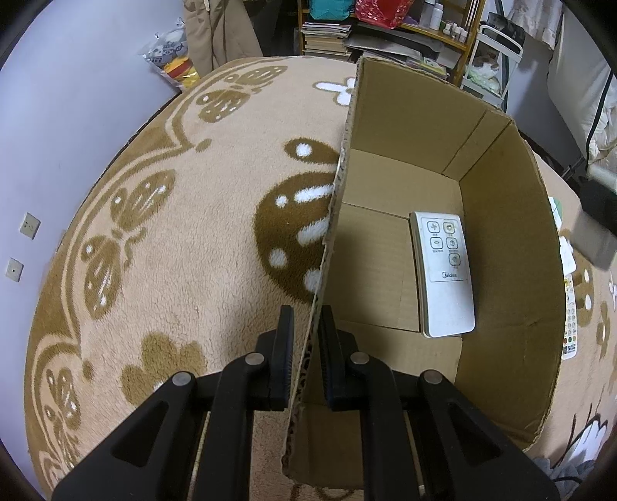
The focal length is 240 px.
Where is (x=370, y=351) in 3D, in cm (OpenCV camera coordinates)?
(4.9, 7.4, 16.2)

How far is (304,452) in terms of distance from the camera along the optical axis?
0.131m

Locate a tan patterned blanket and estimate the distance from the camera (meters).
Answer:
[193, 231], 0.203 meters

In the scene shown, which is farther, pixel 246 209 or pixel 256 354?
pixel 246 209

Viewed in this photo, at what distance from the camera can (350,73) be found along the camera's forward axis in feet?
1.003

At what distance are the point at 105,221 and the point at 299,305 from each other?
264mm

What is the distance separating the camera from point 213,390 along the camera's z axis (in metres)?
0.067

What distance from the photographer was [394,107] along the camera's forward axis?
160mm

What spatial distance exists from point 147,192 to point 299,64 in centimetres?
33.5

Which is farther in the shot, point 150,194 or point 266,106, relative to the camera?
point 266,106

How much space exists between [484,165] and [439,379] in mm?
204

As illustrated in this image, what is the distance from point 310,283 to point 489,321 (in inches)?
5.79

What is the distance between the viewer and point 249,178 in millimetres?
222

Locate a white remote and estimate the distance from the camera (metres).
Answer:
[445,270], 0.167 metres

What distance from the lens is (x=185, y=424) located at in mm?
49

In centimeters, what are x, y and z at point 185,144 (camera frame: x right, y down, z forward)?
(-15.4, -13.8, 25.6)

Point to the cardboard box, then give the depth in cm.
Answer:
(509, 239), 12.9 cm

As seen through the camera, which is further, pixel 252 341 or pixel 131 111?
pixel 131 111

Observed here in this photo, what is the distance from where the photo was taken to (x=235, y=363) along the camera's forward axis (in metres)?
0.074

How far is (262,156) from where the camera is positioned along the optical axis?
9.14 inches
